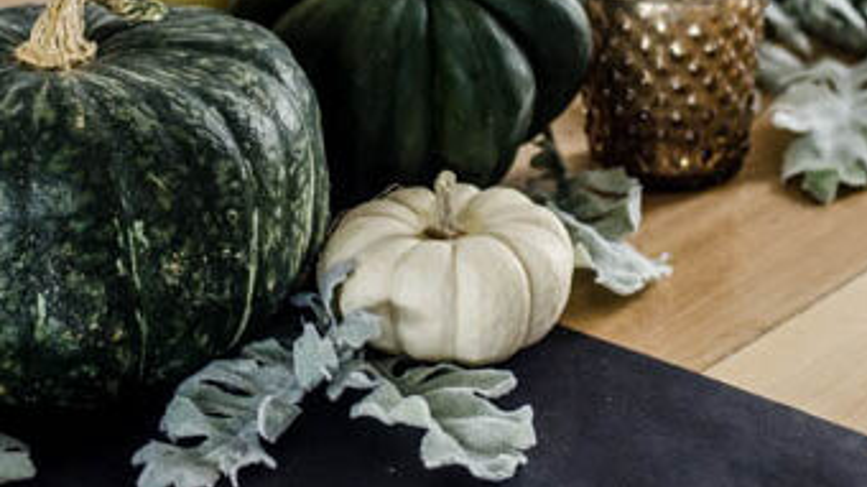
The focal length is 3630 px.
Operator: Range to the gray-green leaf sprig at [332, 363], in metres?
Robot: 1.100 metres, roughly.
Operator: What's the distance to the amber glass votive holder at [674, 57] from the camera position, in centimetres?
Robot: It's roughly 122.4 centimetres from the lens.
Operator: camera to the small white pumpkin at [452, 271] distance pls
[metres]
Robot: Maybe 1.114 metres.
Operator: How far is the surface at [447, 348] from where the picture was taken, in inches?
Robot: I'd estimate 44.0 inches.
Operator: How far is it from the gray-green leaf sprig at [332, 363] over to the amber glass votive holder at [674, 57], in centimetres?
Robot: They're about 18.9 centimetres apart.
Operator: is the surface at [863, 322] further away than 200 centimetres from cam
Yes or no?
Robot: No.
